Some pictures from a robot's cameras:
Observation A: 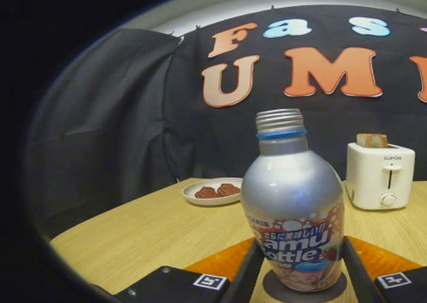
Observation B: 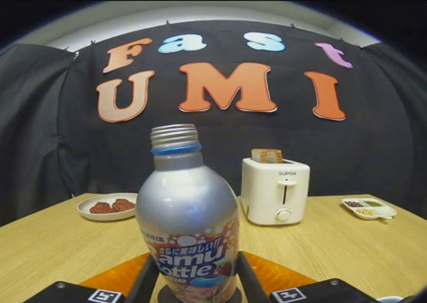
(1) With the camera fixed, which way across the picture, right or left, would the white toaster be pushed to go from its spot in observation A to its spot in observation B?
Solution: left
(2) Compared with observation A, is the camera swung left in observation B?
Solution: no
